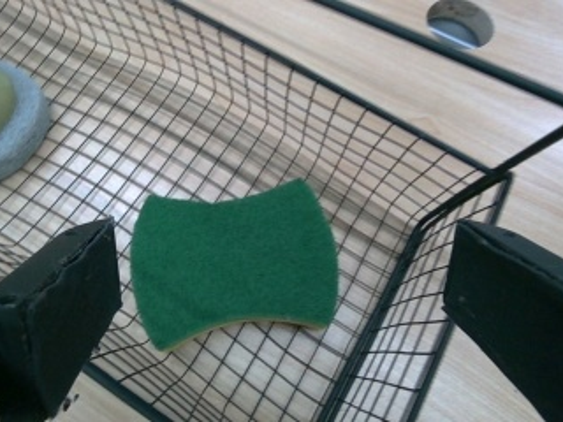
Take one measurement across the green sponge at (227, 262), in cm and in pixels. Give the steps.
Real size ≈ 9.9 cm
Edge pixels: (133, 277), (335, 247)
Size in the image = √((335 - 133)² + (277 - 247)²) = 204 px
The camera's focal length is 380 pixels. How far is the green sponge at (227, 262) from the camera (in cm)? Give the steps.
Depth = focal length × real size / size in the image = 380 × 9.9 / 204 = 18.4 cm
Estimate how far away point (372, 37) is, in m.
0.276
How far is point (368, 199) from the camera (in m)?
0.226
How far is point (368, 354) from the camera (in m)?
0.196
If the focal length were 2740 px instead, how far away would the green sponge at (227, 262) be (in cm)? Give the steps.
Depth = focal length × real size / size in the image = 2740 × 9.9 / 204 = 133.0 cm
